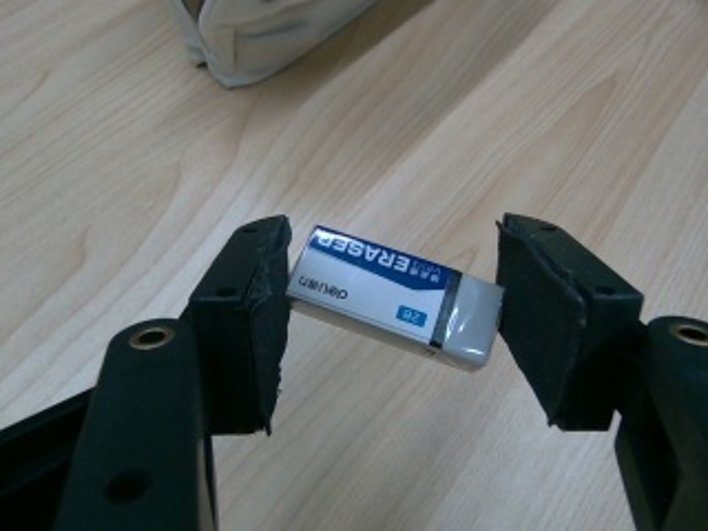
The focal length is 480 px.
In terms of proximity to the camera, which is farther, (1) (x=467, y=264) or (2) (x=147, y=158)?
(2) (x=147, y=158)

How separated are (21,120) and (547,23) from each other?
0.955 ft

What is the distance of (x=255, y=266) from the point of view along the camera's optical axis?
8.5 centimetres

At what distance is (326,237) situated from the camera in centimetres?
9.5

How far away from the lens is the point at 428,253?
20.3 cm

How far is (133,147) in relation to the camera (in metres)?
0.227

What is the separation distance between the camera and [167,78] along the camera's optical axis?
25.0cm

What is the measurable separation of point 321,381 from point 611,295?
0.121 metres

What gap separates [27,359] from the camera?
0.177 metres

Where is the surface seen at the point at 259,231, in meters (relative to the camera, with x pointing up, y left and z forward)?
(0.007, 0.019, 0.099)

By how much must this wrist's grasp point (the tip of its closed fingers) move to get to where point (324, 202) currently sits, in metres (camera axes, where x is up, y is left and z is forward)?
(0.023, 0.020, 0.106)

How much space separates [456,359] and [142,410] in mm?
55

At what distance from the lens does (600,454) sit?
165 mm

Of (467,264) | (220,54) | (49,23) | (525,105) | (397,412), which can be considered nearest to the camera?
(397,412)

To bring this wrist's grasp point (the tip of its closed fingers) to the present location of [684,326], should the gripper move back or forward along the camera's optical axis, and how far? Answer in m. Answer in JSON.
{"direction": "back", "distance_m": 0.036}

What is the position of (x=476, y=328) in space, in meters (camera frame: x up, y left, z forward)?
(-0.012, -0.023, 0.090)

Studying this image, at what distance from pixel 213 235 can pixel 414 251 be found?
85 millimetres

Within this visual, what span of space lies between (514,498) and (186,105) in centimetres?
22.5

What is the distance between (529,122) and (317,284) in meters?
0.194

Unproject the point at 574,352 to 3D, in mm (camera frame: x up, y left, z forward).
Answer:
(-14, -35, 76)

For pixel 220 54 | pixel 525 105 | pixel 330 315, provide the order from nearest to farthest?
1. pixel 330 315
2. pixel 220 54
3. pixel 525 105

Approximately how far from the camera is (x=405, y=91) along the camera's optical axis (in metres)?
0.250

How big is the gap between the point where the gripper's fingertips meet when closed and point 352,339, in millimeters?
83

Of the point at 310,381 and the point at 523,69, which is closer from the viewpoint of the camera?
the point at 310,381

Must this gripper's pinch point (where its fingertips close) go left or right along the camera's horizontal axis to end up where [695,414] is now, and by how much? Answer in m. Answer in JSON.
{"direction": "right", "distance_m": 0.034}

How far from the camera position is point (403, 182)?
221 millimetres

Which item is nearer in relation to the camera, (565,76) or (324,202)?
(324,202)
